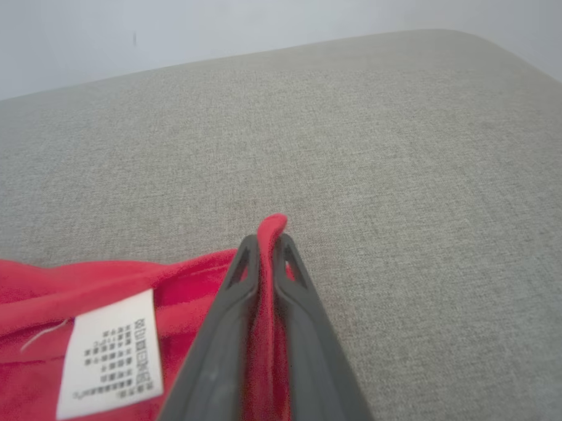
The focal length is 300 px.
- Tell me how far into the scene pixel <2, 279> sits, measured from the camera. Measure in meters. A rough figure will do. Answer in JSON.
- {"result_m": 0.12}
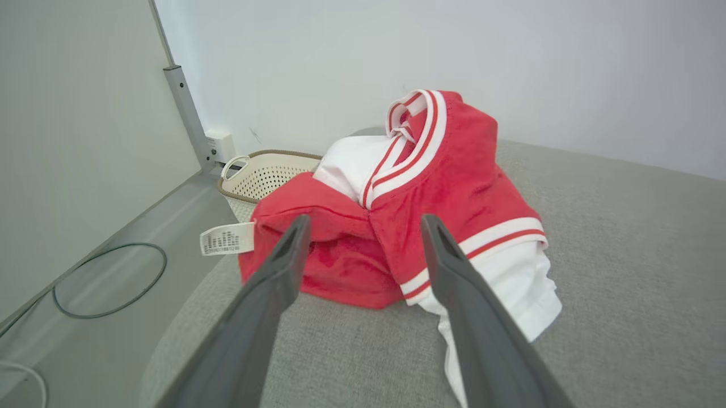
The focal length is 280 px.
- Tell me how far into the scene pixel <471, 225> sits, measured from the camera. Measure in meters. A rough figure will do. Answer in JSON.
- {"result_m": 0.19}
